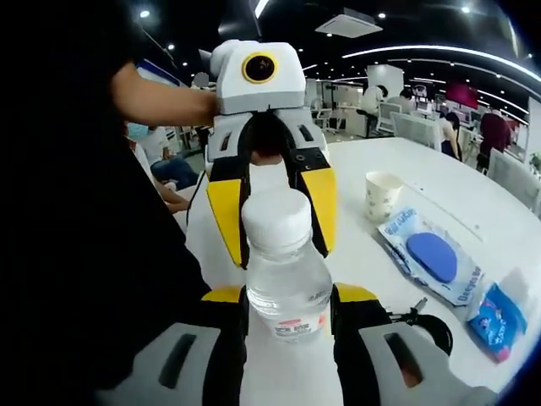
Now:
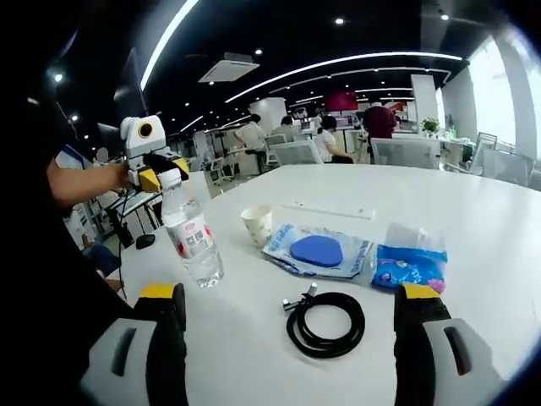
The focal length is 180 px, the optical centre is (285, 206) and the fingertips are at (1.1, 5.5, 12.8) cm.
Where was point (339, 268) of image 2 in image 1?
[449, 288]
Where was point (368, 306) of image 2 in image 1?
[456, 351]
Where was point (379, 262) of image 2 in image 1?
[484, 302]
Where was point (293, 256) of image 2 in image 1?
[409, 251]
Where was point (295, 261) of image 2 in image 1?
[409, 258]
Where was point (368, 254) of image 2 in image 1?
[479, 286]
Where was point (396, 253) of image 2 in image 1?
[501, 300]
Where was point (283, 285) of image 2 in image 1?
[388, 282]
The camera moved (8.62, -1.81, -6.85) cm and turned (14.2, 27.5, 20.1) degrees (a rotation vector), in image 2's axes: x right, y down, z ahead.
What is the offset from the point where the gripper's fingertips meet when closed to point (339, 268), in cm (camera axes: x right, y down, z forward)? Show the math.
In image 1: (449, 288)
Lens distortion: too large to triangulate
Depth ≈ 30.7 cm
Right of the camera ≈ 9.9 cm
Down from the camera ≈ 11.4 cm
Offset = (right, down, depth) − fingertips = (9.9, 11.4, 30.7) − (1.1, 5.5, 12.8) = (8.8, 5.9, 17.9) cm
Between the fingers? no
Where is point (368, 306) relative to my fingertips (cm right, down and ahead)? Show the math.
In image 1: (456, 351)
Lens distortion: too large to triangulate
Depth ≈ 22.6 cm
Right of the camera ≈ 13.0 cm
Down from the camera ≈ 15.6 cm
Offset = (right, down, depth) − fingertips = (13.0, 15.6, 22.6) − (1.1, 5.5, 12.8) = (11.9, 10.1, 9.8) cm
Between the fingers? no
